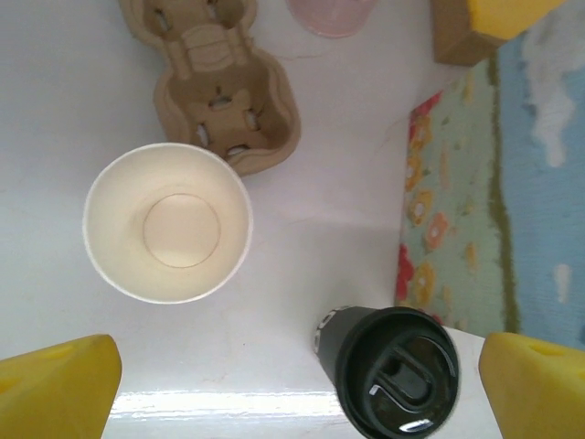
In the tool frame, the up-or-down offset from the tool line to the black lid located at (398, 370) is 110 millimeters down.
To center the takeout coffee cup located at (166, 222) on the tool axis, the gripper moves 105 millimeters to the left and 57 millimeters down.
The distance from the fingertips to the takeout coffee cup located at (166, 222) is 225 millimeters.
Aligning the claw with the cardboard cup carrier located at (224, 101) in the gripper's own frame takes 66 millimeters to the left and 27 millimeters up.
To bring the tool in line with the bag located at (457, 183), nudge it right.
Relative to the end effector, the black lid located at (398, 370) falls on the right.
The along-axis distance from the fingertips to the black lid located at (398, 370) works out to 91 millimeters.
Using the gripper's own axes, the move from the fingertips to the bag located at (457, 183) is 130 millimeters to the right, 27 millimeters down and 204 millimeters forward.
